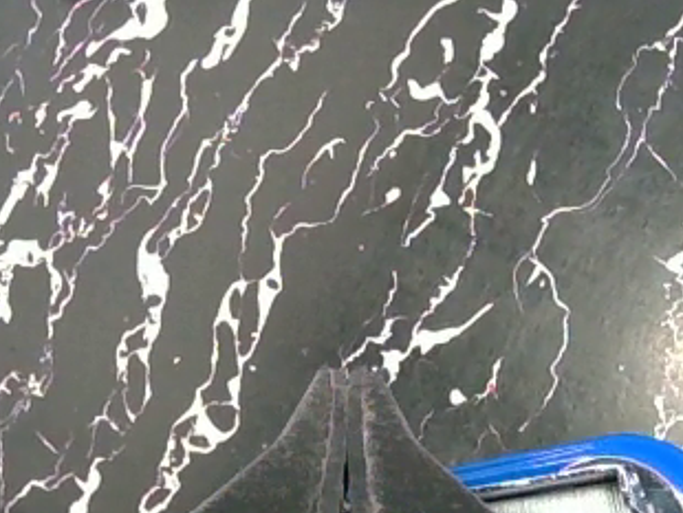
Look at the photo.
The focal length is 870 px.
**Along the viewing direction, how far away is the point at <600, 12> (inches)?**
14.0 in.

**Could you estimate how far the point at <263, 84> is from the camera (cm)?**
41.0 cm.

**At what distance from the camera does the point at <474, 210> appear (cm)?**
35.5 cm.

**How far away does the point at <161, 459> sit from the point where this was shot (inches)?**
15.1 in.

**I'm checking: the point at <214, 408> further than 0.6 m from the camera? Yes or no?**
No.

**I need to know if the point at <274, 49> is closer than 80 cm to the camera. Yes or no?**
Yes.

